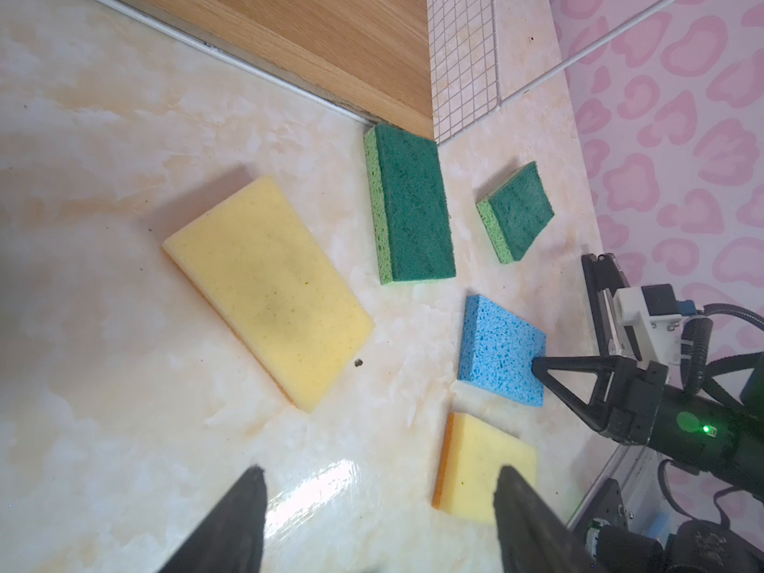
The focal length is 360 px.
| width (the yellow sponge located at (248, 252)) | 68 millimetres |
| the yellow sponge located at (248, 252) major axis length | 113 millimetres |
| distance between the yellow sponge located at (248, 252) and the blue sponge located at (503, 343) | 252 millimetres |
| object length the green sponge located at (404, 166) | 115 millimetres |
